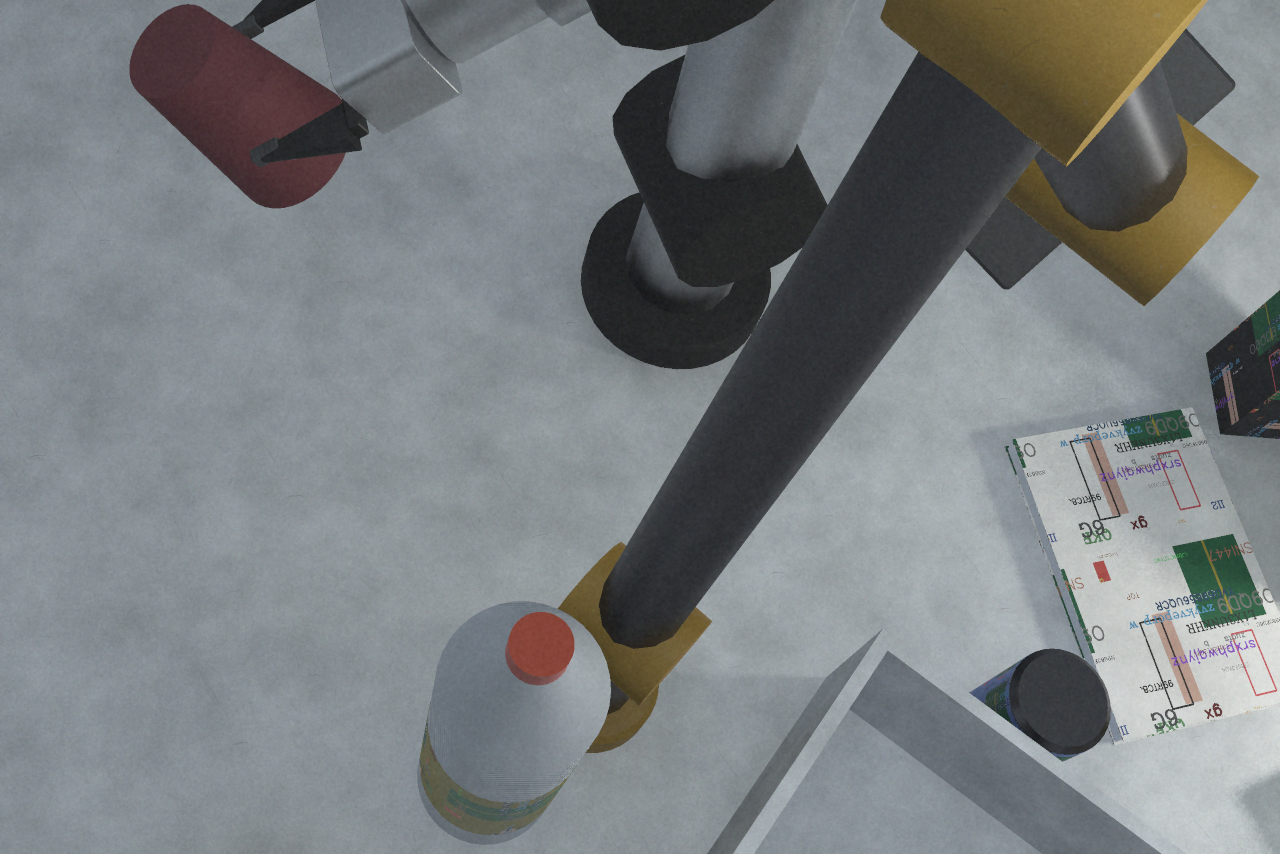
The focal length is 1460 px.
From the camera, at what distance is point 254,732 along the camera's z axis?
0.921 meters

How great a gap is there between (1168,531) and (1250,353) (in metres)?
0.153

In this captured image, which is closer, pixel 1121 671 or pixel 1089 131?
pixel 1089 131

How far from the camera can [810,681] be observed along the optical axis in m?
0.999

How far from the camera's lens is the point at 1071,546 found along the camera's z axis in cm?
106.0

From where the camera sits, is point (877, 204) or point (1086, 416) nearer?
point (877, 204)

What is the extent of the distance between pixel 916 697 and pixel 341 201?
0.548 m

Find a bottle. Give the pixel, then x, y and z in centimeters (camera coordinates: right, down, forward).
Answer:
(509,719), at (-6.1, 13.7, 68.5)

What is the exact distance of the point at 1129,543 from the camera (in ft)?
3.509

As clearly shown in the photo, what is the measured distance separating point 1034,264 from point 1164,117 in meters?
0.213

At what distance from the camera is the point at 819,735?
2.821 ft

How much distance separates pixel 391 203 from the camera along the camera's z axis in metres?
1.093

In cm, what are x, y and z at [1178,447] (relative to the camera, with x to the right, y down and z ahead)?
(41.0, 1.6, 111.1)

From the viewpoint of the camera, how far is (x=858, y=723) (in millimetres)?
990

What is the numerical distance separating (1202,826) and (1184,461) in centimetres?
27.0

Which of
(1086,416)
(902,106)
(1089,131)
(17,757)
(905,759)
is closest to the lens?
(1089,131)

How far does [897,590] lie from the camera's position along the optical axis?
3.405 feet

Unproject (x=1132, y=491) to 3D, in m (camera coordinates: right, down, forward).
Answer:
(0.367, 0.048, 1.088)
